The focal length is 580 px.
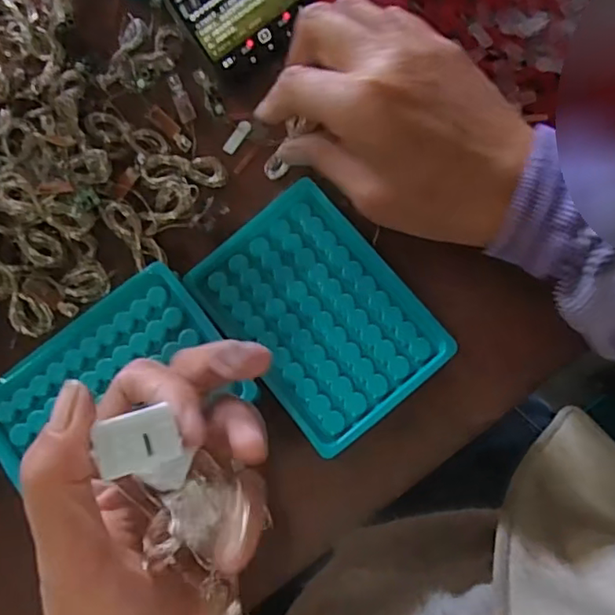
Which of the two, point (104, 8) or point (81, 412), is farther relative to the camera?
point (104, 8)

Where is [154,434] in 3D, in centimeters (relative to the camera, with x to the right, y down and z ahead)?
(-5.2, 4.3, 19.7)

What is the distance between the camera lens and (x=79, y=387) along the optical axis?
192 millimetres

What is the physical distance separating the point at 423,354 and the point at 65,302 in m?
0.213

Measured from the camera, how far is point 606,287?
23.1cm

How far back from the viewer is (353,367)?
0.326m

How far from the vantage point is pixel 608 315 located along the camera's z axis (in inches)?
9.47

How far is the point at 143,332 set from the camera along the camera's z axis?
32.8 cm

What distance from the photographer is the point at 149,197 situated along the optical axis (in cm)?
35.4

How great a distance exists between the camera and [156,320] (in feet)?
1.079

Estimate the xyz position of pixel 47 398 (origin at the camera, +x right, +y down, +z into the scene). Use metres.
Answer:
(-0.144, 0.051, 0.326)

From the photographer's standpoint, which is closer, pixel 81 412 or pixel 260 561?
pixel 81 412

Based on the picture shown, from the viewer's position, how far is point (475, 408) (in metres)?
0.315

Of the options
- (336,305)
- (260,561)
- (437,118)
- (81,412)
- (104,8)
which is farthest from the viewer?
(104,8)

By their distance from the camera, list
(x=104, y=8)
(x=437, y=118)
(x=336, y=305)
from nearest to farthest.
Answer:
(x=437, y=118), (x=336, y=305), (x=104, y=8)

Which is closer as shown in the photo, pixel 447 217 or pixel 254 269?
pixel 447 217

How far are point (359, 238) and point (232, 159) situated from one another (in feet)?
0.323

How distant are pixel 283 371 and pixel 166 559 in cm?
13.2

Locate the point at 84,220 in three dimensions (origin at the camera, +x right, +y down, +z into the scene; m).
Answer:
(-0.131, -0.051, 0.347)

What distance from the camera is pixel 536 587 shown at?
0.887 feet

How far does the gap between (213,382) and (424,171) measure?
124mm

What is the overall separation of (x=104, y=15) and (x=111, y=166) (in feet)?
0.421

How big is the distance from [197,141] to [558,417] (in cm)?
36.4
